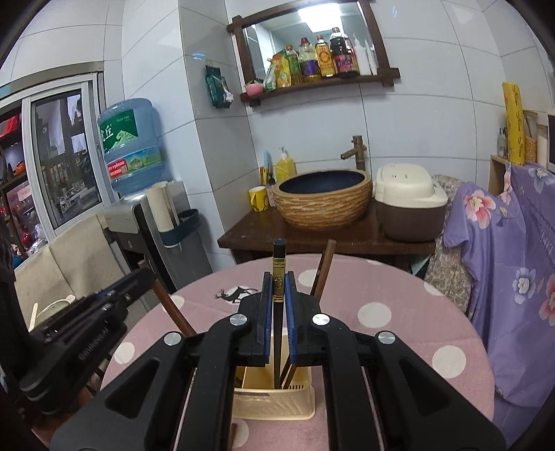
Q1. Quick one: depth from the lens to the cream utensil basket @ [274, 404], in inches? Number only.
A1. 6.9

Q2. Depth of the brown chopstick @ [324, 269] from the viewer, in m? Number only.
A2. 0.193

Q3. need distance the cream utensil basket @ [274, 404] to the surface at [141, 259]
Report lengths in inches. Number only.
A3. 35.4

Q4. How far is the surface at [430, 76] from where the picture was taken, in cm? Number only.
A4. 60.2

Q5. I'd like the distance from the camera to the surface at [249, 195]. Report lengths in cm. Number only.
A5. 105.2

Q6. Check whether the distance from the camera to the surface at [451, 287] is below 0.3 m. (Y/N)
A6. N

